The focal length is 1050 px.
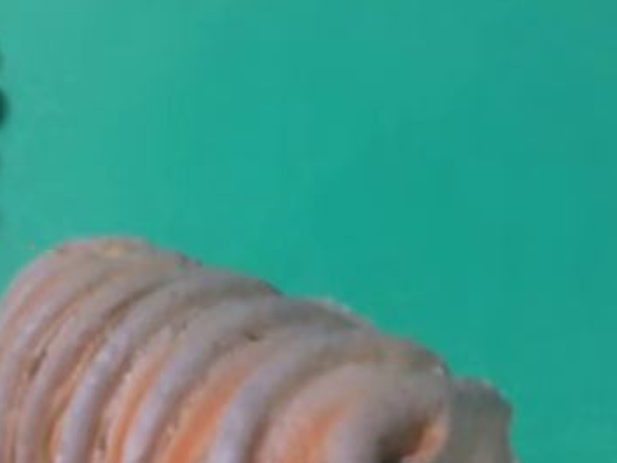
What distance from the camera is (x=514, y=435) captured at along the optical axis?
271mm

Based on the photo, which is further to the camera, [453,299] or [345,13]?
[345,13]

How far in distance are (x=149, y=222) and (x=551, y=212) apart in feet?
0.40

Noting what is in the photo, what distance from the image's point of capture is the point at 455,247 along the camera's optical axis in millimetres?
297

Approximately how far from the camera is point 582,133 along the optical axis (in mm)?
300

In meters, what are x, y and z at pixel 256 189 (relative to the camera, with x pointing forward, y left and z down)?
(0.323, 0.016, -0.013)

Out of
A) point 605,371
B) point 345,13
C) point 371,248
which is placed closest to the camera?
point 605,371

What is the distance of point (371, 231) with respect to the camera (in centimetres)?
30.5

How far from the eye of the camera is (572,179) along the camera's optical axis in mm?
296

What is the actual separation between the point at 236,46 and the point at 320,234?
76mm

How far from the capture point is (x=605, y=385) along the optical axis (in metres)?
0.27

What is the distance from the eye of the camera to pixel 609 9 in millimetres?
313

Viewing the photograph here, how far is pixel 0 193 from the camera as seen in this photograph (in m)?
0.35

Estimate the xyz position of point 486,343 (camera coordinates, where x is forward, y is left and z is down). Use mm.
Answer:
(283, -48, 30)

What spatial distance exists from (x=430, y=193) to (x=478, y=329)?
0.04 meters

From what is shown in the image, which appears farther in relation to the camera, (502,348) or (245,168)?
(245,168)

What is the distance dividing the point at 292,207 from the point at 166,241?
1.62 inches

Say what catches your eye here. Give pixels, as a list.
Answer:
- loaf (156, 409)
